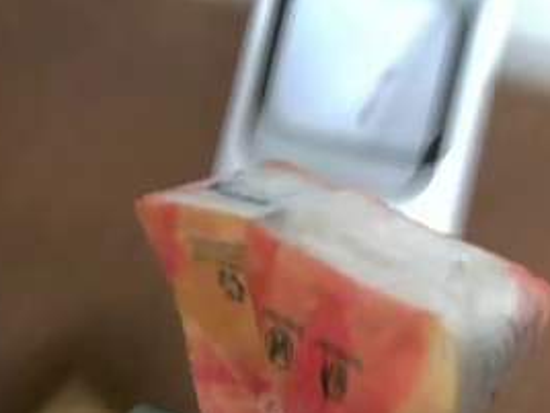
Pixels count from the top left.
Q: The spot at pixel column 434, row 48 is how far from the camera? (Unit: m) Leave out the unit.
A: 0.242
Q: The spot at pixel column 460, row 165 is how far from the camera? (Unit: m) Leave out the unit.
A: 0.232
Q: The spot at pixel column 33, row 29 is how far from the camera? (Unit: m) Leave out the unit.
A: 0.379
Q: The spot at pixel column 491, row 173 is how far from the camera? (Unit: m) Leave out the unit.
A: 0.300
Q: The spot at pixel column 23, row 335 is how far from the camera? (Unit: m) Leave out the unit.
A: 0.305
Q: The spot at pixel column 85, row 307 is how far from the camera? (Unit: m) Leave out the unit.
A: 0.306
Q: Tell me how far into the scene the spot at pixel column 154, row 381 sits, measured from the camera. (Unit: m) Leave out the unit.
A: 0.286
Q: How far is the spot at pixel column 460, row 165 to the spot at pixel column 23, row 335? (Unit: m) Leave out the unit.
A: 0.203
